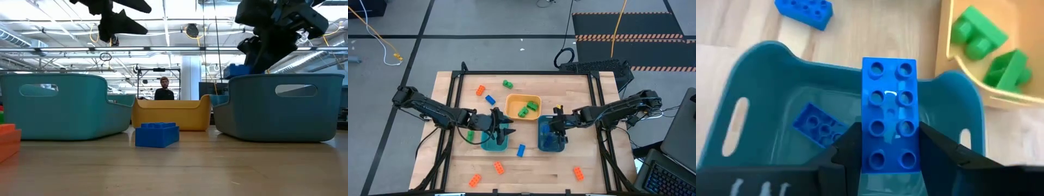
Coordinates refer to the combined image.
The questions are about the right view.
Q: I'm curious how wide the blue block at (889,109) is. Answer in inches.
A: 1.2 inches
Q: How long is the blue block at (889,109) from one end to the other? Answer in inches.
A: 2.4 inches
